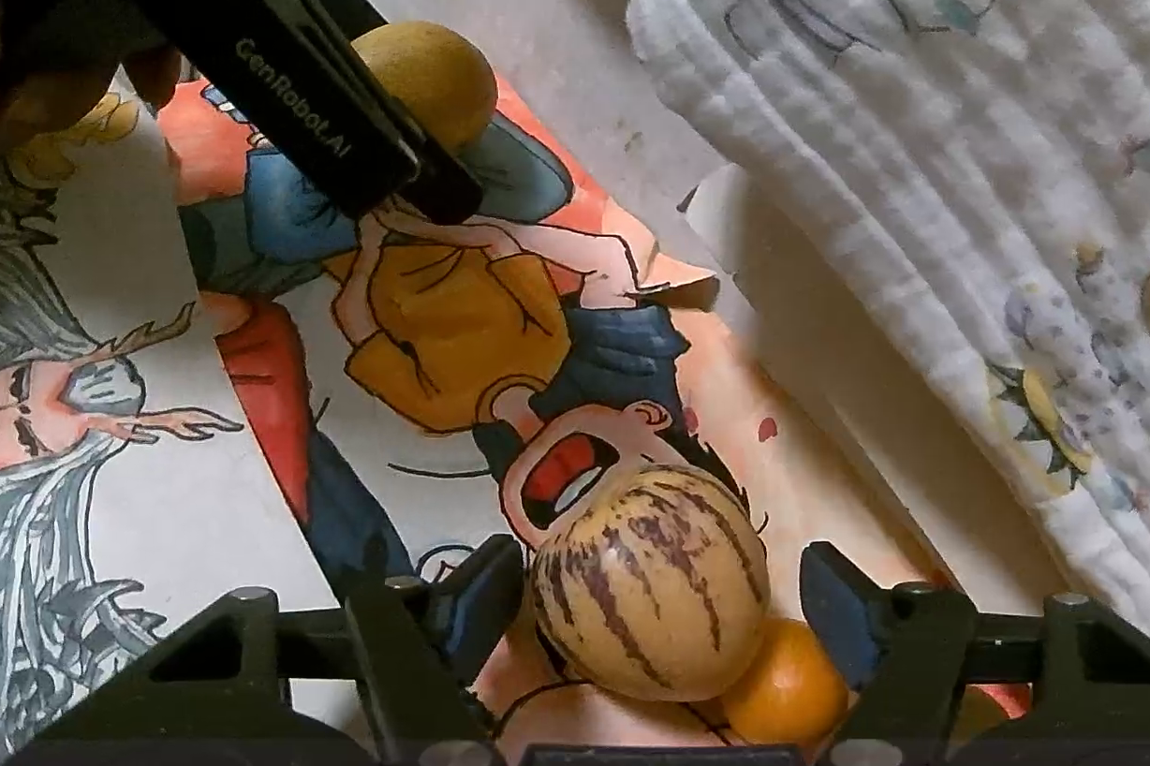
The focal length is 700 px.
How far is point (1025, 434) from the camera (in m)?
0.14
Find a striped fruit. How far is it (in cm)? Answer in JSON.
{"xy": [652, 590], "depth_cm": 13.1}
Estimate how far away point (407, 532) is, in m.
0.16
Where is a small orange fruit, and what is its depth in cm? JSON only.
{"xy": [792, 695], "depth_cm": 15.0}
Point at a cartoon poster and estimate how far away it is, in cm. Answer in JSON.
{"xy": [438, 387], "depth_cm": 18.5}
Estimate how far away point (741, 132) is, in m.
0.13
